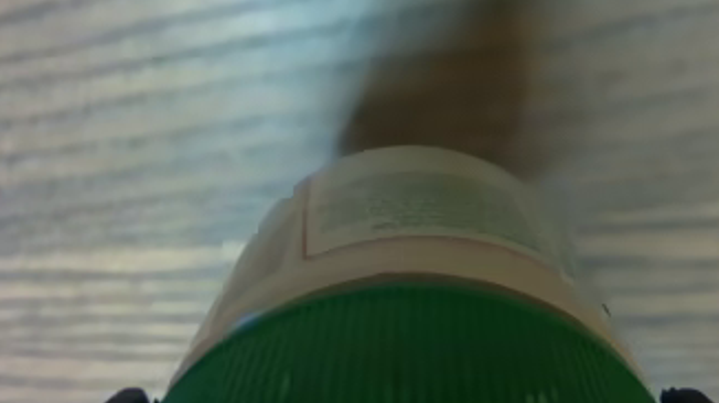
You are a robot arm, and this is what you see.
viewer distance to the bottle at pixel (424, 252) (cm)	8.5
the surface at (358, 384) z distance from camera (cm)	6.6
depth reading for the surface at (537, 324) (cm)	7.6
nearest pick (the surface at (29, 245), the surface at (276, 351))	surface at (276, 351)
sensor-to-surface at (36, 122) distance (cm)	18.9
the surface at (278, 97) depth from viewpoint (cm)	17.8
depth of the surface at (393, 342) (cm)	7.0
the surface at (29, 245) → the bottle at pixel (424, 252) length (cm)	15.3
